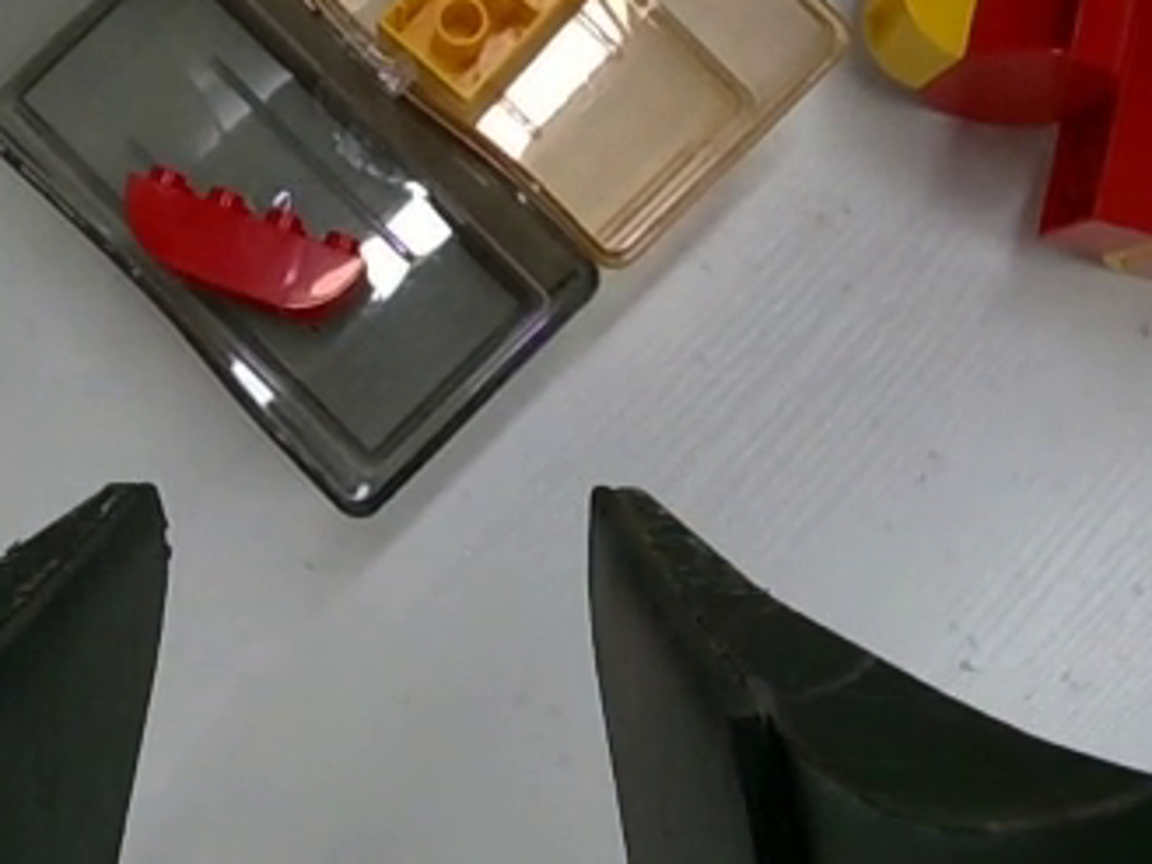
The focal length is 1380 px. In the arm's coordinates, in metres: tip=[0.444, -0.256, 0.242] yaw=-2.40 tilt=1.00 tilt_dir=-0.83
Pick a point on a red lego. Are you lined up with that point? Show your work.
Red lego: at (250, 257)
Where the gripper would land if lowered straight down: (407, 516)
Gap right in the picture ≈ -0.037 m
Gap up in the picture ≈ 0.064 m
Picture right, in the arm's axes = (cos(yaw), sin(yaw)) = (cos(-2.40), sin(-2.40)) = (-0.737, -0.675)
Picture up, in the arm's axes = (-sin(yaw), cos(yaw)) = (0.675, -0.737)
Move = gap right * picture right + gap up * picture up = -0.037 * (-0.737, -0.675) + 0.064 * (0.675, -0.737) = (0.070, -0.022) m
Goal = tip + move = (0.444, -0.256) + (0.070, -0.022) = (0.514, -0.278) m
Length of the move = sqrt(0.070^2 + (-0.022)^2) = 0.073 m
Lined up (within 0.02 m)? 0.073 >= 0.02, so no
